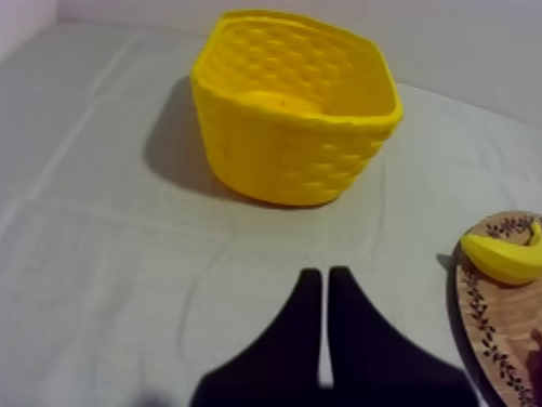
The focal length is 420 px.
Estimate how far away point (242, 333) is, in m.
0.299
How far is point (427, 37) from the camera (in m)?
0.667
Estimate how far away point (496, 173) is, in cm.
58.1
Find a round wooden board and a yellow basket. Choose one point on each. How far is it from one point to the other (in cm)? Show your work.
Round wooden board: pixel (510, 313), depth ≈ 37.3 cm
Yellow basket: pixel (320, 140), depth ≈ 35.0 cm
Offset in the image plane ≈ 24.7 cm
Depth offset = 37.3 − 35.0 = 2.3 cm
Distance = √(offset in the image plane² + depth offset²) = √(24.7² + 2.3²) = 24.8 cm
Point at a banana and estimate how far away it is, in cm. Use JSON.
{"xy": [514, 263], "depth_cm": 37.9}
